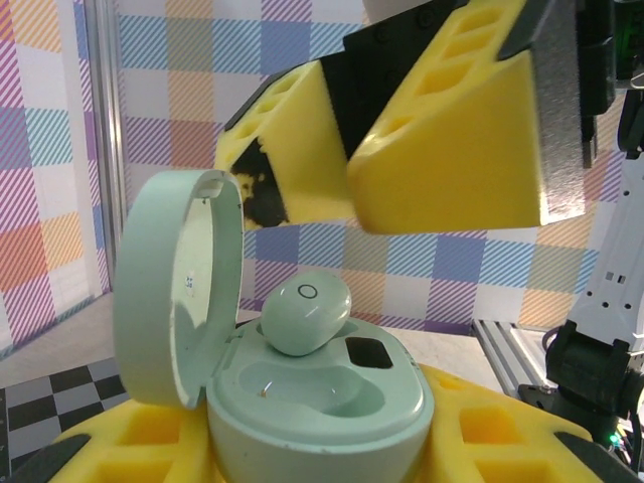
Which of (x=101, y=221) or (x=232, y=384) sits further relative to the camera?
(x=101, y=221)

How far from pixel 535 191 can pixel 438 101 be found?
2.5cm

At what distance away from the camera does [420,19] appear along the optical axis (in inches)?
4.94

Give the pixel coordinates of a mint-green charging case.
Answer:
(322, 408)

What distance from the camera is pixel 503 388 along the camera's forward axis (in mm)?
566

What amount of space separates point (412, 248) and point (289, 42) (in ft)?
1.421

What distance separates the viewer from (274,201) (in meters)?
0.114

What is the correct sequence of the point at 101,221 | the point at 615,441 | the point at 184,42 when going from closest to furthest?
the point at 615,441 < the point at 184,42 < the point at 101,221

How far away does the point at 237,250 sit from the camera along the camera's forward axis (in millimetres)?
97

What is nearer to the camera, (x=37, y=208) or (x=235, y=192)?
(x=235, y=192)

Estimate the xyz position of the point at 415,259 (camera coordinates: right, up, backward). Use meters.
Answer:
(0.190, -0.031, -0.761)

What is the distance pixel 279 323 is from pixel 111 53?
32.41 inches

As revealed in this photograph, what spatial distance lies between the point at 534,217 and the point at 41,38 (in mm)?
776

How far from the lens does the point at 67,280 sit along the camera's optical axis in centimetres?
71.5

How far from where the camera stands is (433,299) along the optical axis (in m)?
0.776

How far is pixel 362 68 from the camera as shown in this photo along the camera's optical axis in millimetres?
143

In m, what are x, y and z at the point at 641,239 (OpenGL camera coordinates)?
(0.316, 0.003, -0.380)

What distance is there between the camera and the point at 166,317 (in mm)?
49
